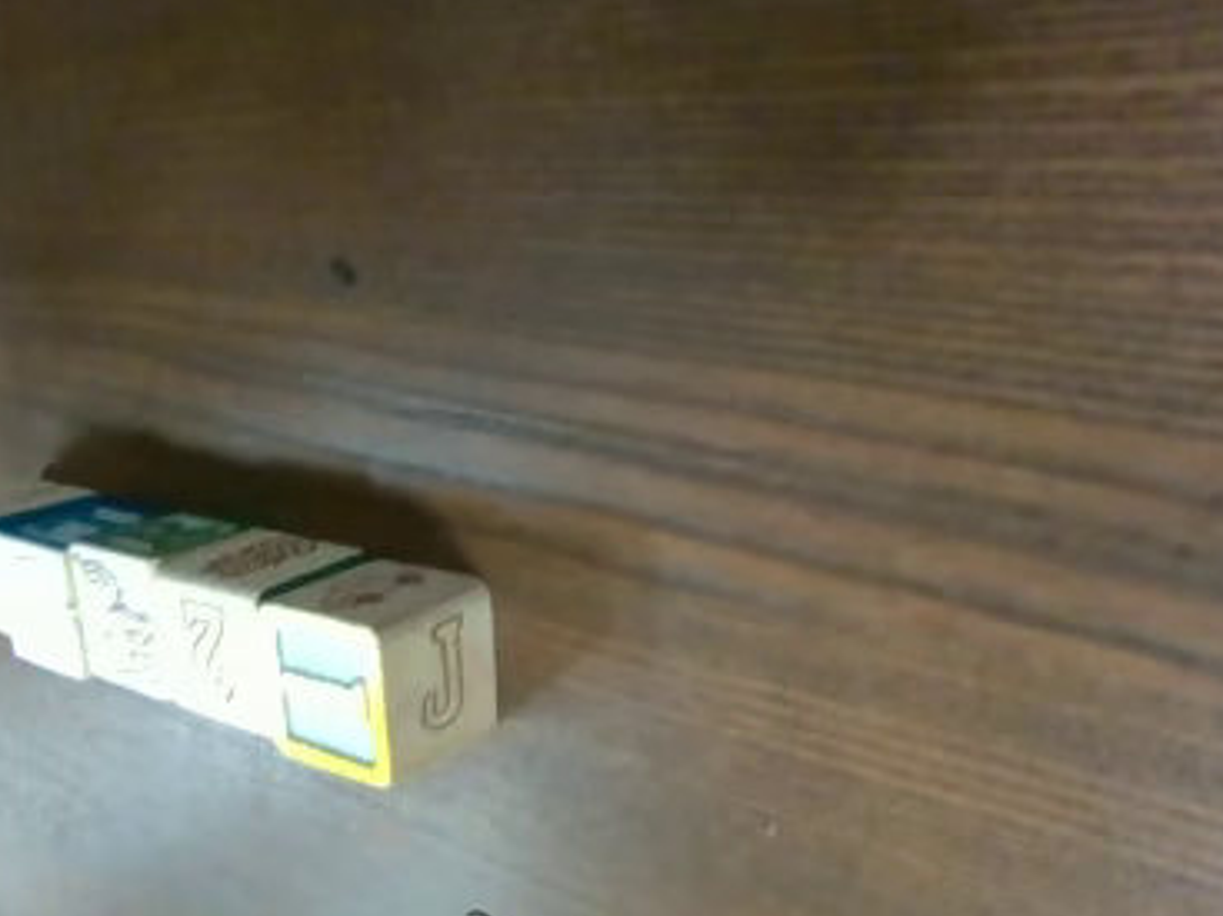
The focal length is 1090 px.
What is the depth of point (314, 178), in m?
0.199
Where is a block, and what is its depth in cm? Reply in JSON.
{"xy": [378, 634], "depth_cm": 17.7}
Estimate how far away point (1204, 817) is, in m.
0.137
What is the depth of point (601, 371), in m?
0.173
